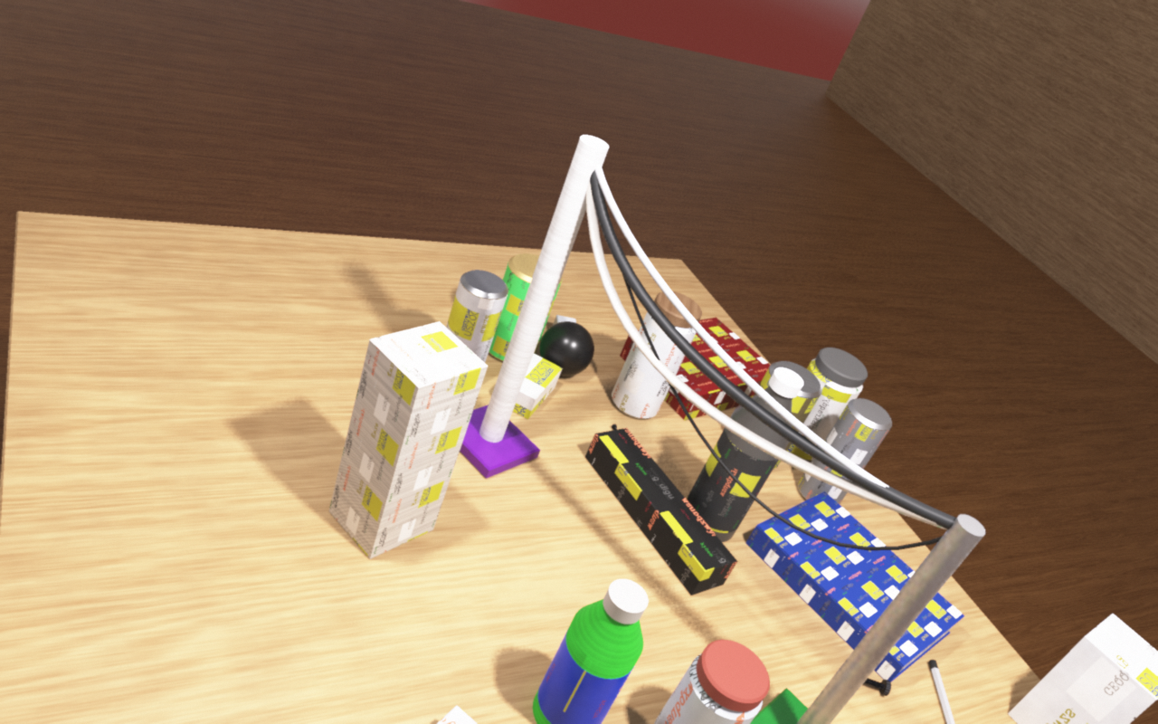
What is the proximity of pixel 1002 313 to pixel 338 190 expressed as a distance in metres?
2.744

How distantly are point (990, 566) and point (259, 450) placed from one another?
6.739ft

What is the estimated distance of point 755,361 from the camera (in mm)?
1210

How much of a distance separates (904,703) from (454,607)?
43.7 centimetres

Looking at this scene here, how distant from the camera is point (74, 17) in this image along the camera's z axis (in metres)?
3.207

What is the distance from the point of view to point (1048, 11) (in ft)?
14.823

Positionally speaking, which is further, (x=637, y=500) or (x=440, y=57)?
(x=440, y=57)

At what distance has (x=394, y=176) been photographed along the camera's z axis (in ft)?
9.907

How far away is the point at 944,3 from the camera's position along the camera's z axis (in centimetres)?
512.6

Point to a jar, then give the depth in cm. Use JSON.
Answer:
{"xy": [718, 688], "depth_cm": 66.5}

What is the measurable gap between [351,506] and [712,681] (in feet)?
1.113

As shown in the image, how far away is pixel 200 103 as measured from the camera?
9.799ft

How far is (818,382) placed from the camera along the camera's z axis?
3.438 feet

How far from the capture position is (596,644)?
0.652 meters

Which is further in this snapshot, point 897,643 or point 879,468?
point 879,468

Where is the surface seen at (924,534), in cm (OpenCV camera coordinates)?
(89.6, 44.7, 234.8)

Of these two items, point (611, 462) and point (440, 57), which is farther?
point (440, 57)

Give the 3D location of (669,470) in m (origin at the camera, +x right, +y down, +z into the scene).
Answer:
(0.102, 0.123, 1.028)

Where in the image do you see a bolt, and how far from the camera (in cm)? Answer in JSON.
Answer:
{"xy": [881, 686], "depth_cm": 85.3}
